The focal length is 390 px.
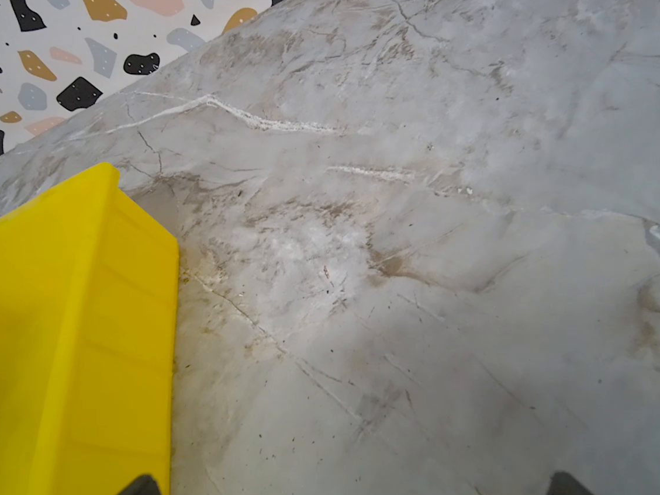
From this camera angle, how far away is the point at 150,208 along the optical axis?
36.3 centimetres

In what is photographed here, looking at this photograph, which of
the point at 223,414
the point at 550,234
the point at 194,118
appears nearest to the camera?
the point at 550,234

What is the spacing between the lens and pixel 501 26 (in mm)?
301

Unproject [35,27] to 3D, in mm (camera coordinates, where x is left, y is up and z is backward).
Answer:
(337, 235, -488)

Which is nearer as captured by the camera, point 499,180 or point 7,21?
point 499,180

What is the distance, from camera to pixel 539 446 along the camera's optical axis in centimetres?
15.7

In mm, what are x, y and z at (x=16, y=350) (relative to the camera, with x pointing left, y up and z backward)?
(251, -79, -329)

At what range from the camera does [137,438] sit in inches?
8.17

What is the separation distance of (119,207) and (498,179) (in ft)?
0.782

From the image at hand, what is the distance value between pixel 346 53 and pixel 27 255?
0.298 metres

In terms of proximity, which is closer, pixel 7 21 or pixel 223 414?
pixel 223 414

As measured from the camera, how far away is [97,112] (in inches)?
20.69

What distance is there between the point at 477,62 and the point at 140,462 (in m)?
0.321

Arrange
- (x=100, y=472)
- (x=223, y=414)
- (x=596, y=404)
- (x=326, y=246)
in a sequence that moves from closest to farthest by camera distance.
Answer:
(x=596, y=404) < (x=100, y=472) < (x=223, y=414) < (x=326, y=246)

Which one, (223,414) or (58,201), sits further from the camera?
(58,201)

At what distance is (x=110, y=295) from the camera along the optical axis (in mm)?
227

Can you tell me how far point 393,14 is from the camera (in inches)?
14.51

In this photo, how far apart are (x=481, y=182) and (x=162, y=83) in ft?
1.362

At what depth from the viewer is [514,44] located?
0.286 meters

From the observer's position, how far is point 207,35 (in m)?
0.510

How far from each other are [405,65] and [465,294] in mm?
200

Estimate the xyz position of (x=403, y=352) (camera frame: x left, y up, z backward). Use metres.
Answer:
(-0.039, -0.052, -0.202)

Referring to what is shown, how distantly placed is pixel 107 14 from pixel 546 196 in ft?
1.692
